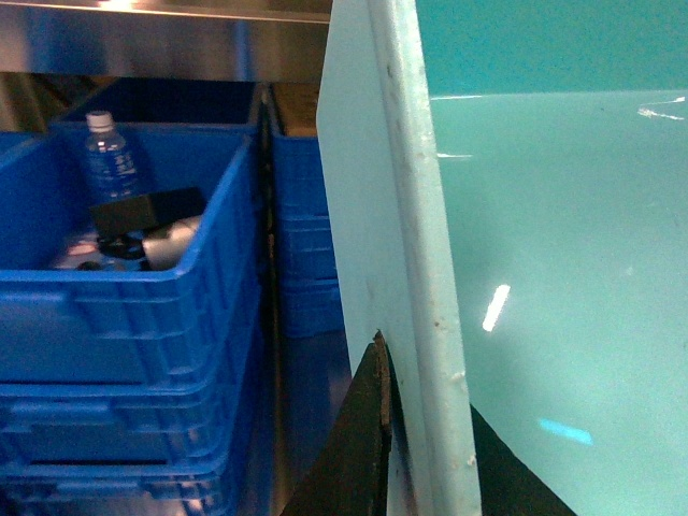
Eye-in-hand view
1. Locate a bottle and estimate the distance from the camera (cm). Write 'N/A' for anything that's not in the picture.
x=109, y=161, 69.3 centimetres
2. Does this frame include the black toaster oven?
No
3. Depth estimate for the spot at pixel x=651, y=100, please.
Around 18.6 centimetres
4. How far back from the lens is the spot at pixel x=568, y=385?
Around 15.8 centimetres
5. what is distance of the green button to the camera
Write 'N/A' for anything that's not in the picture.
N/A
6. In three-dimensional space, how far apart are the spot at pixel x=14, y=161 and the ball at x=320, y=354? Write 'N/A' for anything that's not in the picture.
N/A
